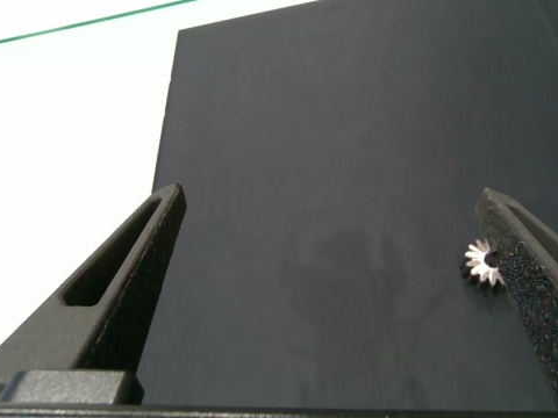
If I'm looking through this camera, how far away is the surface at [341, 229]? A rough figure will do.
45 centimeters
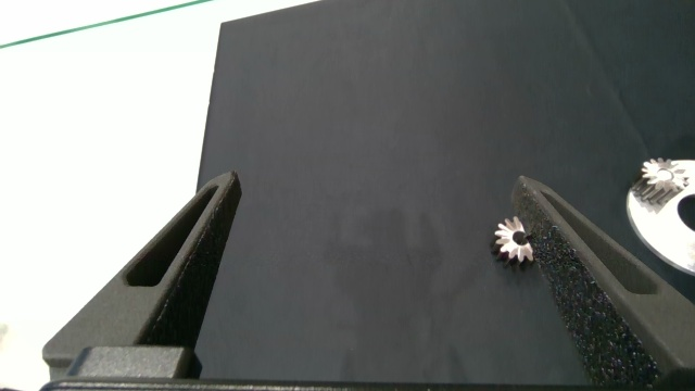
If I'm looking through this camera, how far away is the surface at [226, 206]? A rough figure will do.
11 centimeters
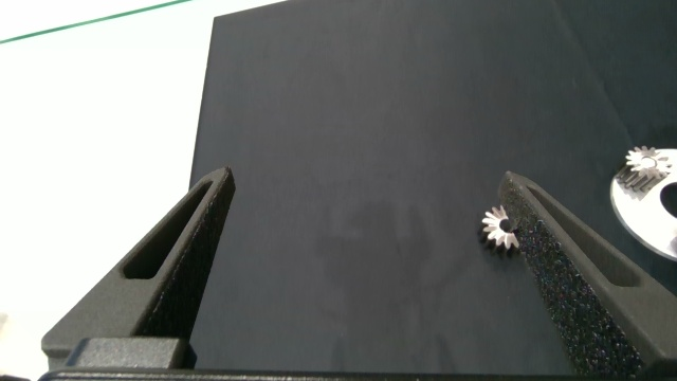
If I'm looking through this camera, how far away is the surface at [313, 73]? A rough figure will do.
57 centimeters
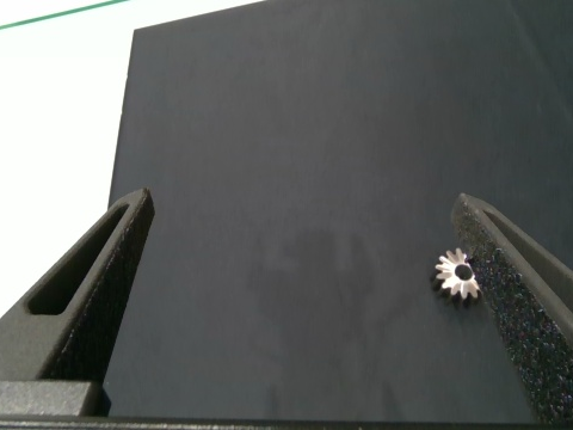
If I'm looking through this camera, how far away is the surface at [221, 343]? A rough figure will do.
40 centimeters
